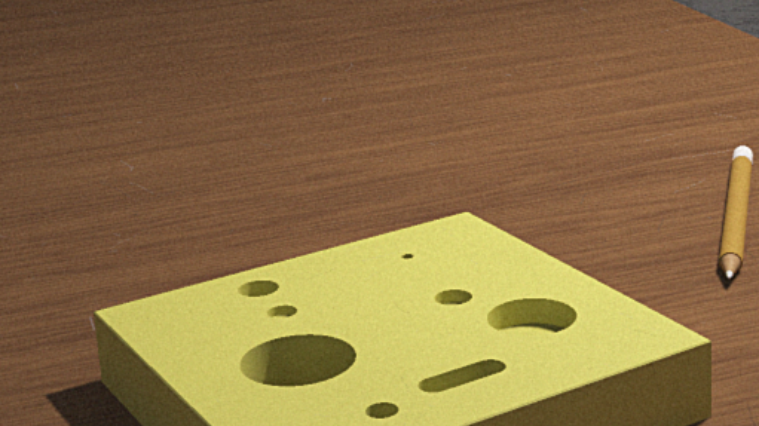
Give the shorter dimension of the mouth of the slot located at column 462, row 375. 1.0 centimeters.
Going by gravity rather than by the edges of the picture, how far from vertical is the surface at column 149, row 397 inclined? 0°.
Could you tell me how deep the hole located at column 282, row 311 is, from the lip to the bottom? 0.3 centimeters.
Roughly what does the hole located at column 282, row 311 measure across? 1.0 centimeters.
